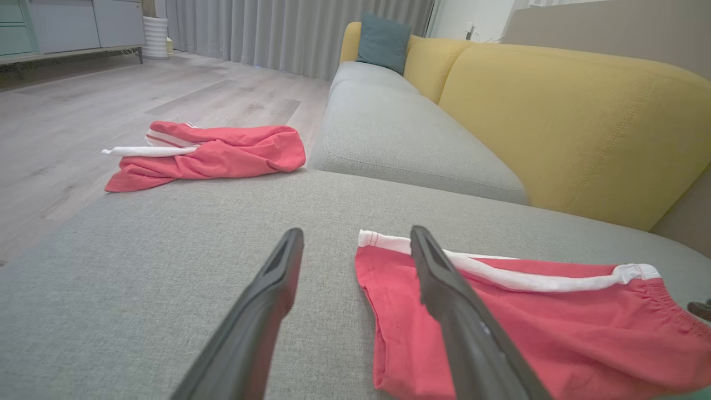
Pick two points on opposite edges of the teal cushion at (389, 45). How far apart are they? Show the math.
Actual size ≈ 43.2 cm
Edges: (360, 40), (406, 48)
Size in pixels = √((406 - 360)² + (48 - 40)²) = 47 px
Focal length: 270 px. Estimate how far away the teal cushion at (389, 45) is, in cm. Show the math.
Distance from the camera = focal length · actual size / size in pixels = 270 · 43.2 / 47 = 248.2 cm
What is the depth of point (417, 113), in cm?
97.1
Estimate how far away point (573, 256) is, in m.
0.350
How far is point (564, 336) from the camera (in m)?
0.209
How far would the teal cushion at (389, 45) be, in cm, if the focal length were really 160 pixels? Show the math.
Distance from the camera = focal length · actual size / size in pixels = 160 · 43.2 / 47 = 147.1 cm
